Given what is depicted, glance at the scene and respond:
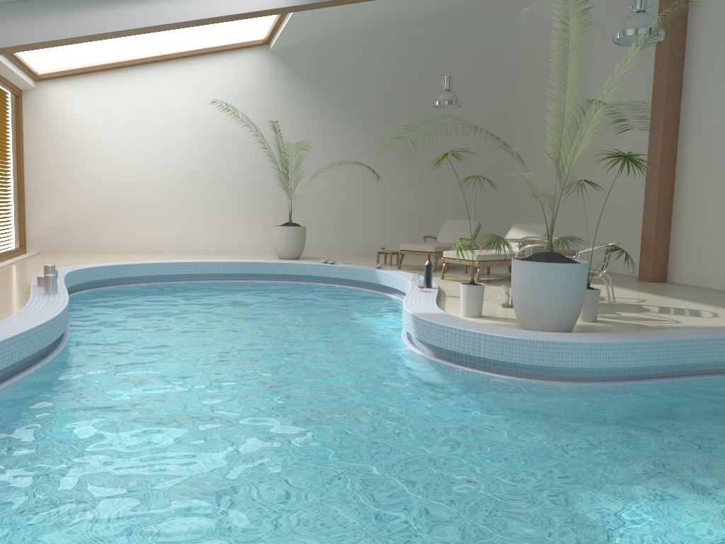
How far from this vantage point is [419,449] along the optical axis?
3.48 metres

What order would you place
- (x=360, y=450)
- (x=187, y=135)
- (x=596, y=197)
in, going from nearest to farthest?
(x=360, y=450) → (x=596, y=197) → (x=187, y=135)

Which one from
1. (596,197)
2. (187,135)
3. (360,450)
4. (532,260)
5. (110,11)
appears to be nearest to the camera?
(360,450)

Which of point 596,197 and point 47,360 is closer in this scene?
point 47,360

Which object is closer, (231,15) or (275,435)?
(275,435)

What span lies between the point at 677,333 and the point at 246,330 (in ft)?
13.4

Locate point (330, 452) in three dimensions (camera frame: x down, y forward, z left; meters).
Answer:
(0.98, 3.39, 0.17)

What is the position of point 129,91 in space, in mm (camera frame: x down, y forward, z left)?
(-3476, 12065, 4469)

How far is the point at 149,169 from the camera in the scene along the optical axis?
12.3 m

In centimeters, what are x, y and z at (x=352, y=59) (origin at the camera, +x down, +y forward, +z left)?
(-446, 1321, 22)

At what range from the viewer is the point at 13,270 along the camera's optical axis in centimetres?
912

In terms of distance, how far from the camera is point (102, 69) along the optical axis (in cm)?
1178

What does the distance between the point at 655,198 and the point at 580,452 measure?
7.51 metres

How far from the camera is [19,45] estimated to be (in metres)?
7.13

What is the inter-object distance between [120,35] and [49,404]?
5215mm

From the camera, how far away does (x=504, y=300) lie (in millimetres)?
7491

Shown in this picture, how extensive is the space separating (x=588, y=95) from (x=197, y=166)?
771 centimetres

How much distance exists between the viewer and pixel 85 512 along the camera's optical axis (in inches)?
105

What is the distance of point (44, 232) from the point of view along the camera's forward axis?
1191cm

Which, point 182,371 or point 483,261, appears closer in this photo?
point 182,371

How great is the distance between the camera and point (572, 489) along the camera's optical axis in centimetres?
303

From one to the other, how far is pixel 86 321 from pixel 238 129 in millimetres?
6830

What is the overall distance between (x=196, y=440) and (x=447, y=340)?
8.27ft
